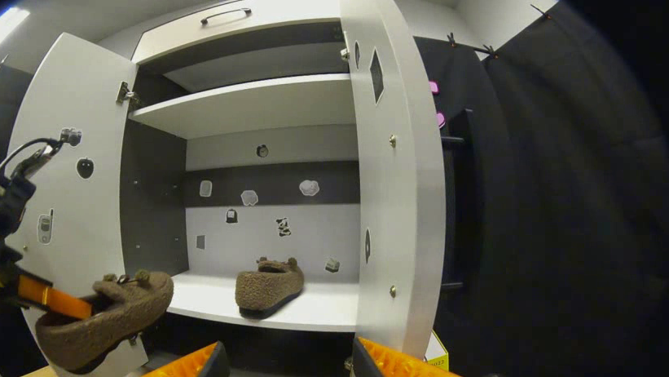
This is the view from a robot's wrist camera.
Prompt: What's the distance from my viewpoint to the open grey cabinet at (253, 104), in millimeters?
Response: 525 mm

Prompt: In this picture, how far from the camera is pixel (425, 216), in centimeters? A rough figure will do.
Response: 12 cm

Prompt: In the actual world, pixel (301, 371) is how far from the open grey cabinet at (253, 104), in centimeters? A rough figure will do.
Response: 68 cm

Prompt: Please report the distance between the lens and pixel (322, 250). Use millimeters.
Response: 666 mm

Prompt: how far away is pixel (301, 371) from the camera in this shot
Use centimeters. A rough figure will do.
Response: 44 cm

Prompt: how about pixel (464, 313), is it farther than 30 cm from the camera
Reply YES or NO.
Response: YES

